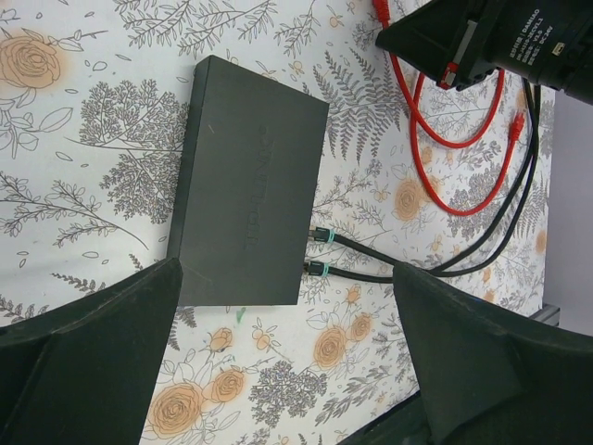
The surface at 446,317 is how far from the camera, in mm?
101 mm
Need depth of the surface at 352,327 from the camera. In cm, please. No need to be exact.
36 cm
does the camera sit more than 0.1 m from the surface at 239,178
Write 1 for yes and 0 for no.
1
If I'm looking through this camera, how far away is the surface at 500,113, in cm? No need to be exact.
48 cm
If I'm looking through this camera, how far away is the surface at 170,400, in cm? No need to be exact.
26 cm
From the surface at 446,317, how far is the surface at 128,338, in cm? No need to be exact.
9 cm
